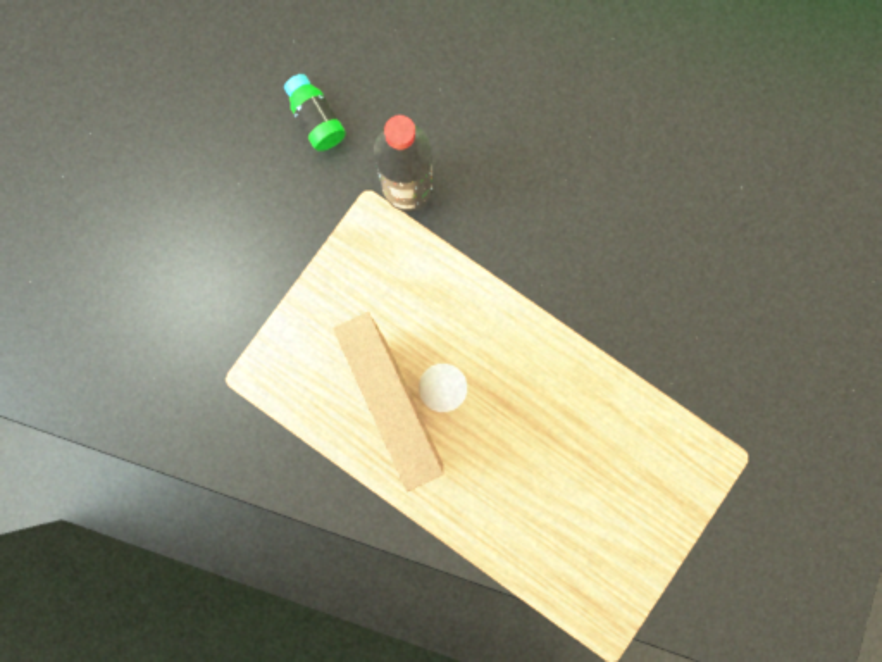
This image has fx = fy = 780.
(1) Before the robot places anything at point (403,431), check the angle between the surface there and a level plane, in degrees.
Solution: 0 deg
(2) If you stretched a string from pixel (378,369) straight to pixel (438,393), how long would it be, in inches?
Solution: 7.0 inches
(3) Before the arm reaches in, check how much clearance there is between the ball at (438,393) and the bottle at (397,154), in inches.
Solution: 7.7 inches
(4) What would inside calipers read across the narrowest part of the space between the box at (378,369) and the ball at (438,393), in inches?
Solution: 0.3 inches
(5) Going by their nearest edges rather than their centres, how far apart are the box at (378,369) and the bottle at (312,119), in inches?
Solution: 9.7 inches
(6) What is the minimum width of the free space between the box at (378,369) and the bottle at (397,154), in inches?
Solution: 6.3 inches
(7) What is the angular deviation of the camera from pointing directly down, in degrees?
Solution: 7 deg
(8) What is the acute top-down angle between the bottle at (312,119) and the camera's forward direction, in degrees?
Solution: 31 deg
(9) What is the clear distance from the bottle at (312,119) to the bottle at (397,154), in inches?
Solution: 2.7 inches
